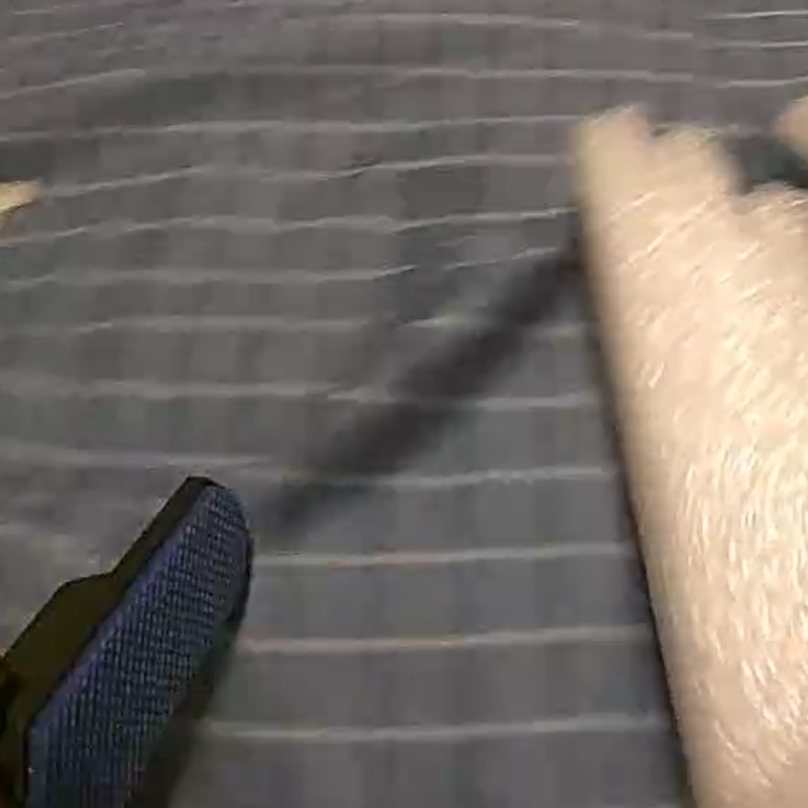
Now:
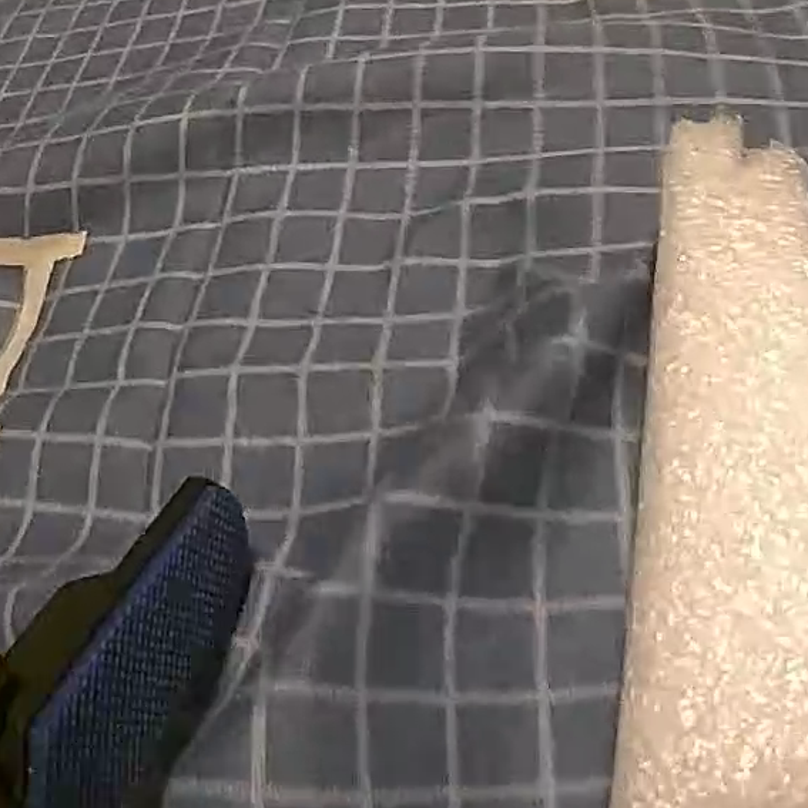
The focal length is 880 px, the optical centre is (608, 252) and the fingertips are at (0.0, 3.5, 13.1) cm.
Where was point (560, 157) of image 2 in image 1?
[486, 125]
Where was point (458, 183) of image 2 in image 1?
[385, 146]
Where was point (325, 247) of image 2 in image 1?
[257, 204]
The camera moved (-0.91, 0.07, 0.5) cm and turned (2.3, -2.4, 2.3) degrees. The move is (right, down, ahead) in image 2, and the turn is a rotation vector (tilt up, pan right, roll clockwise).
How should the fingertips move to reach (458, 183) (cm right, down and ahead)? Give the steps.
Match in image 1: (385, 146)
Lens distortion: too large to triangulate
Depth by eye ≈ 16.8 cm
Right of the camera = (x - centre x) * depth / focal length = (458 - 608) * 16.8 / 880 = -2.9 cm
Down from the camera = (y - centre y) * depth / focal length = (183 - 252) * 16.8 / 880 = -1.3 cm
Offset = (right, down, depth) - fingertips = (-2.9, -1.3, 16.8) - (0.0, 3.5, 13.1) = (-2.9, -4.8, 3.7) cm
Between the fingers? no
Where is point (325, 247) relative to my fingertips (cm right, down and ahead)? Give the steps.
Match in image 1: (257, 204)
Lens distortion: too large to triangulate
Depth by eye ≈ 15.8 cm
Right of the camera ≈ -5.3 cm
Down from the camera ≈ -0.1 cm
Offset = (right, down, depth) - fingertips = (-5.3, -0.1, 15.8) - (0.0, 3.5, 13.1) = (-5.3, -3.6, 2.7) cm
Between the fingers? no
